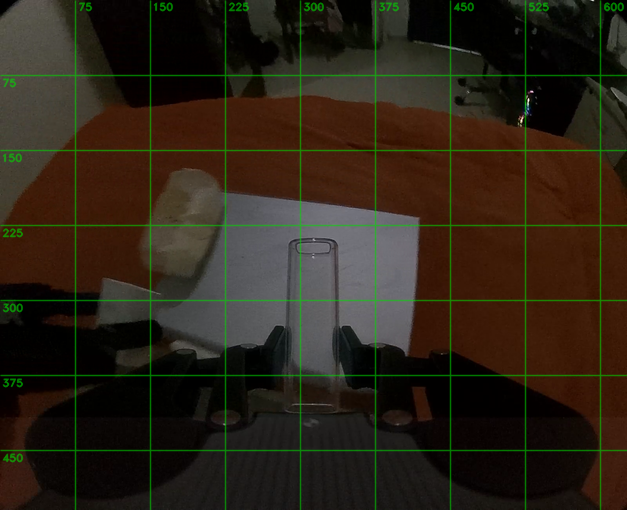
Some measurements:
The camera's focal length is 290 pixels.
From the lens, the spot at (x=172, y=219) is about 0.37 m away.
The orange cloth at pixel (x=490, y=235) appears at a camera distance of 0.44 m.
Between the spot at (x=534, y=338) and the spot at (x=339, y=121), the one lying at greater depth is the spot at (x=339, y=121).
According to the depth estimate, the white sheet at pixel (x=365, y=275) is 0.42 m from the camera.
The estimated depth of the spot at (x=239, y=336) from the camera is 0.38 m.
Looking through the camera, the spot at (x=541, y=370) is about 0.32 m away.
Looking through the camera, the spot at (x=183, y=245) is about 0.39 m away.
